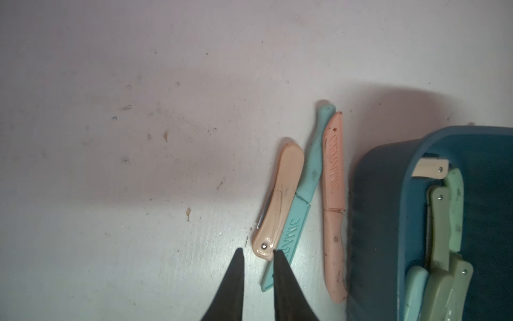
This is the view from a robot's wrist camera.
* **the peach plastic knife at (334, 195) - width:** 2 centimetres
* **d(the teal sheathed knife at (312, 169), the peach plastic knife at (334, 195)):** 3 centimetres
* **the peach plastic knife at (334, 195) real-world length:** 16 centimetres
